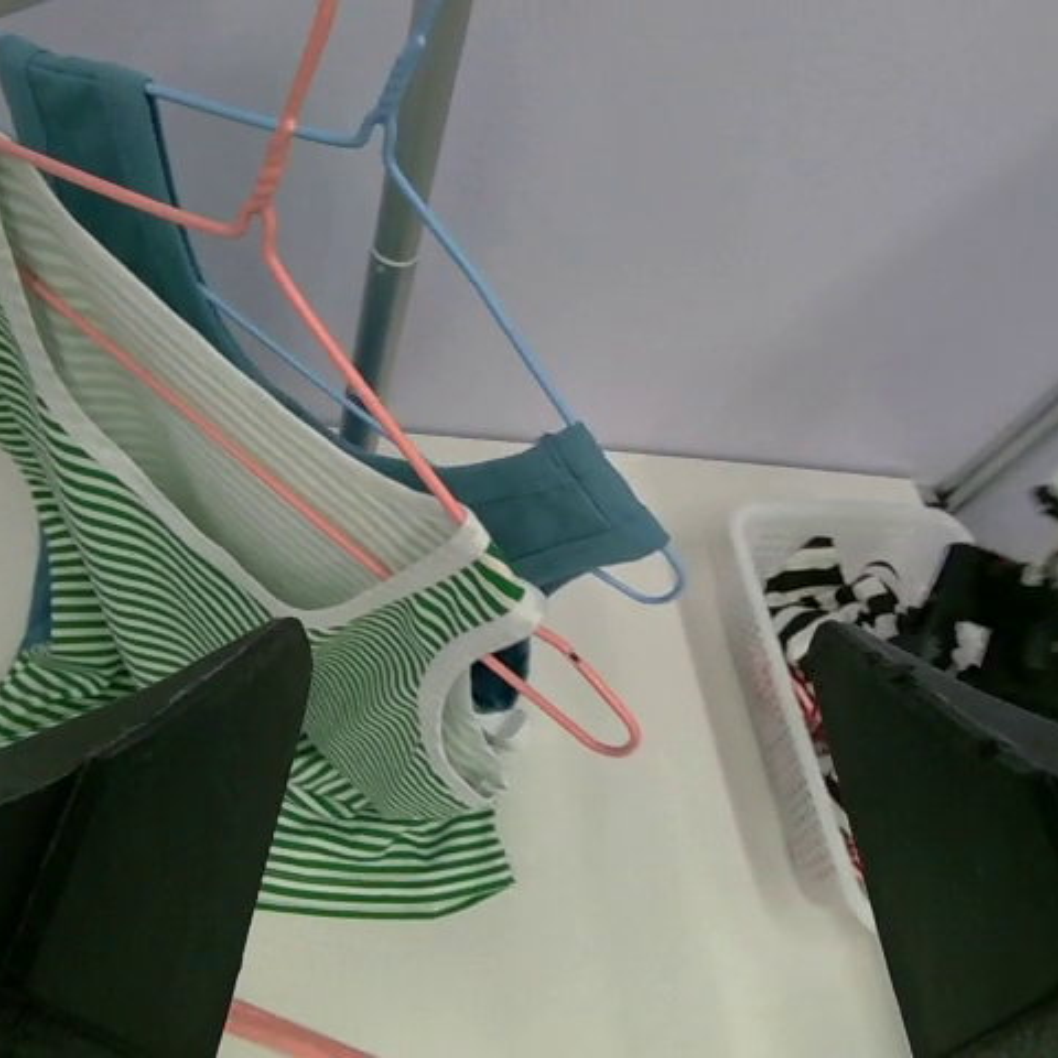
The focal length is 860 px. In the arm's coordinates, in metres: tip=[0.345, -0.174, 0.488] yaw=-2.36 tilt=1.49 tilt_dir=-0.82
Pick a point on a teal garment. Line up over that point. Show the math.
Teal garment: pixel (558, 508)
Spot straight below the gripper: (310, 1001)
Gap right in the image ~ 0.047 m
Gap up in the image ~ 0.154 m
Image right, in the arm's axes = (cos(yaw), sin(yaw)) = (cos(-2.36), sin(-2.36)) = (-0.710, -0.704)
Image up, in the arm's axes = (-sin(yaw), cos(yaw)) = (0.704, -0.710)
Move = gap right * image right + gap up * image up = 0.047 * (-0.710, -0.704) + 0.154 * (0.704, -0.710) = (0.075, -0.142) m
Goal = tip + move = (0.345, -0.174) + (0.075, -0.142) = (0.420, -0.316) m
Length of the move = sqrt(0.075**2 + (-0.142)**2) = 0.161 m
Lined up before moving (within 0.02 m)? 0.161 >= 0.02, so no
